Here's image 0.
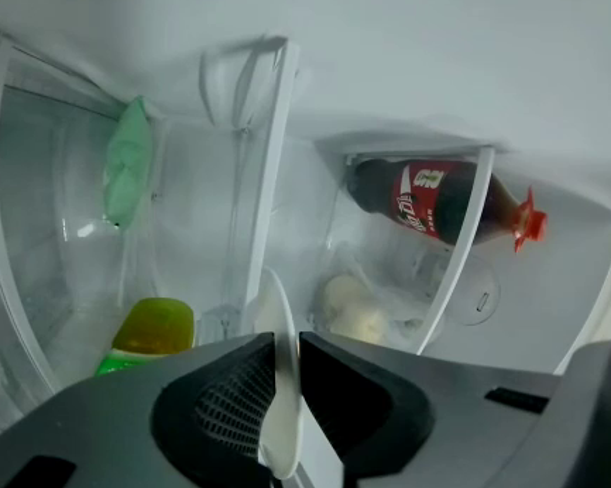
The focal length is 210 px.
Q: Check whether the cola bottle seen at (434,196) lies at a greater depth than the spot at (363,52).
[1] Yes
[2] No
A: 1
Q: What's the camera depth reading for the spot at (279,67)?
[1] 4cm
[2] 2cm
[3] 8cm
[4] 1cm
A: 3
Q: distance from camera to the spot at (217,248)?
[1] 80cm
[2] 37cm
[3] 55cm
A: 2
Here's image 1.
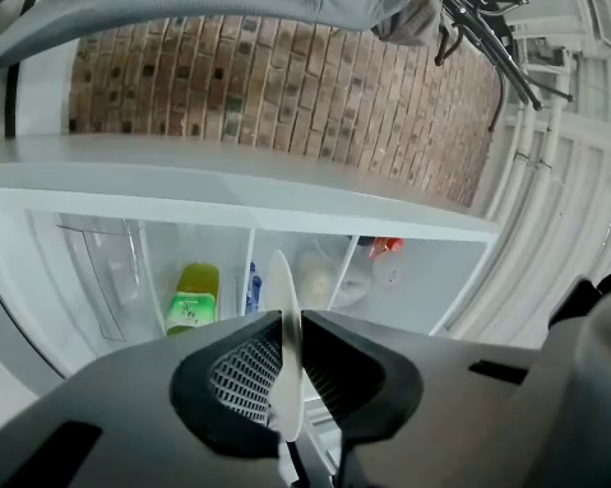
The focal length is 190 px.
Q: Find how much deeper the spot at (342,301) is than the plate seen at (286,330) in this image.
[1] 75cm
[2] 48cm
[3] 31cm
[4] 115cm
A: 2
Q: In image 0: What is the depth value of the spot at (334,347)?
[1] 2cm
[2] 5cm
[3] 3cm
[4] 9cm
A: 4
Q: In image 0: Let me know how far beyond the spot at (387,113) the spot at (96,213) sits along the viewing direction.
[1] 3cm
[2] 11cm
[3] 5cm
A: 3
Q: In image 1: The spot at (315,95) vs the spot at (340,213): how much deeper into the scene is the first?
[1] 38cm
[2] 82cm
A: 1
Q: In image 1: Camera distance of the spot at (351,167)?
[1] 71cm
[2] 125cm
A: 1
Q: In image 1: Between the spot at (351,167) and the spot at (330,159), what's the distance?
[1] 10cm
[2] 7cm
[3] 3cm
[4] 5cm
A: 1
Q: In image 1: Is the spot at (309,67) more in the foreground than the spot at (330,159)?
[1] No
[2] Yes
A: 2
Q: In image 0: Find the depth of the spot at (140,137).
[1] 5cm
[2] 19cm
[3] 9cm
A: 2
